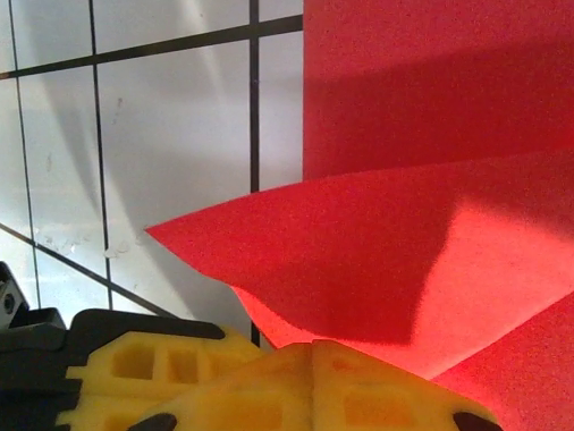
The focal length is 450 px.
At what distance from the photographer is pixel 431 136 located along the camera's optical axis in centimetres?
9.2

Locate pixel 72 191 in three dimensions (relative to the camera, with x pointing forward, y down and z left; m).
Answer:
(0.226, -0.012, 0.107)

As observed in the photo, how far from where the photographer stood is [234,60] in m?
0.130

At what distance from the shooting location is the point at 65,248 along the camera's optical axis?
0.243 m

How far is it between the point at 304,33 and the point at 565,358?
0.091m

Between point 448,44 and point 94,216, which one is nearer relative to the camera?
point 448,44

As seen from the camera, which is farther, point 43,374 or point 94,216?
point 94,216

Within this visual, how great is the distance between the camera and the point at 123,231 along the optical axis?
0.636 ft

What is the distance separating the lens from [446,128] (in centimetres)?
9.0

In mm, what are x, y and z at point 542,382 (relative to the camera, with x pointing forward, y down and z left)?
(84, 32, -49)

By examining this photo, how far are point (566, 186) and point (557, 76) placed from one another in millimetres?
19

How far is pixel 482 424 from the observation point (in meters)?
0.060

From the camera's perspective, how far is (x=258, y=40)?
0.402 ft

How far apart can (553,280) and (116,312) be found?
0.106m

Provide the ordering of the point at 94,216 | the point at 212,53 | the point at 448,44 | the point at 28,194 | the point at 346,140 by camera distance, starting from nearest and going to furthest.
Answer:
the point at 448,44 → the point at 346,140 → the point at 212,53 → the point at 94,216 → the point at 28,194

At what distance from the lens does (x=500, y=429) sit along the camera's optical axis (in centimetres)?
5.9

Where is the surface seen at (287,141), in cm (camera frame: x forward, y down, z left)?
(12.0, -2.0, 0.0)

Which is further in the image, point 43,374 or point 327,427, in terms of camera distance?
point 43,374

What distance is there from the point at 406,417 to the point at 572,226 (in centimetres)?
4.1

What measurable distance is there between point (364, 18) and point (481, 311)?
6.7 cm

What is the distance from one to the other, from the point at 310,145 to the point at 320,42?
25mm

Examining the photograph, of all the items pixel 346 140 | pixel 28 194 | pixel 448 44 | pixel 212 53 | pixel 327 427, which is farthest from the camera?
pixel 28 194

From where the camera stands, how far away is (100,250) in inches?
8.37
